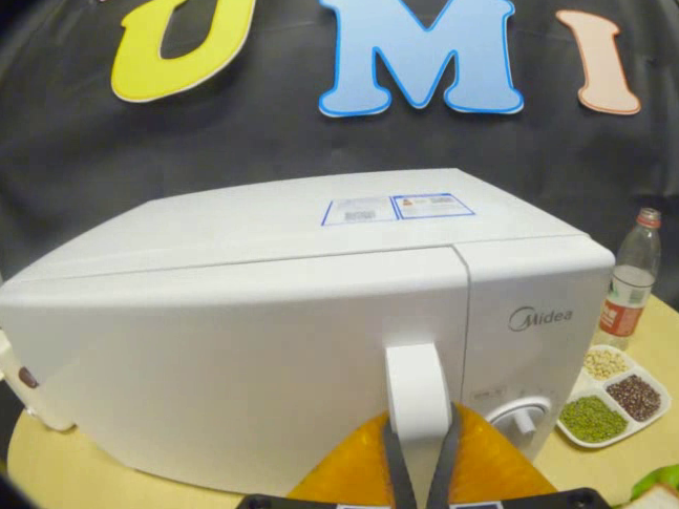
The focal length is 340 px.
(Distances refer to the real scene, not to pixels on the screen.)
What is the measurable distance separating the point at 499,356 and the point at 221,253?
147 mm

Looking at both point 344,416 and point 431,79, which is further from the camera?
point 431,79

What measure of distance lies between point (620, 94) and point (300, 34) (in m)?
0.660

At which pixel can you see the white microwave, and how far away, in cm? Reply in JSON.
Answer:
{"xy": [248, 352], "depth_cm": 13.7}

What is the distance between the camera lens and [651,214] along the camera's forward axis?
10.66 inches

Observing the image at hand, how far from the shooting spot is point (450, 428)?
10.6 cm

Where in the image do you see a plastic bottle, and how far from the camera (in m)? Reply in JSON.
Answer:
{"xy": [631, 283], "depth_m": 0.301}

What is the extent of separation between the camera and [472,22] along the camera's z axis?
44.5 cm

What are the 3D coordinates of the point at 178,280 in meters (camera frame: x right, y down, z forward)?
(-0.074, 0.013, 0.140)

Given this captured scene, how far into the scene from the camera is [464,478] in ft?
0.250

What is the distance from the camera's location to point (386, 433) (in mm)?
112

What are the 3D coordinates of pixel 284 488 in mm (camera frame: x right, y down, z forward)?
(-55, 197, 194)

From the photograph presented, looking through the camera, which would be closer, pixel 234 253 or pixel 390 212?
pixel 234 253

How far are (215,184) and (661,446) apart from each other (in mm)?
775

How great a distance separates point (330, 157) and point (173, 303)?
46.7 cm

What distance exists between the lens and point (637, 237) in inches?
11.49

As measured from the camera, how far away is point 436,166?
548mm

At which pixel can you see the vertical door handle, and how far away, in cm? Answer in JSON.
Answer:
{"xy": [416, 381], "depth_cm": 11.8}

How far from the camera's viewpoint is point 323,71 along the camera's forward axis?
496 millimetres
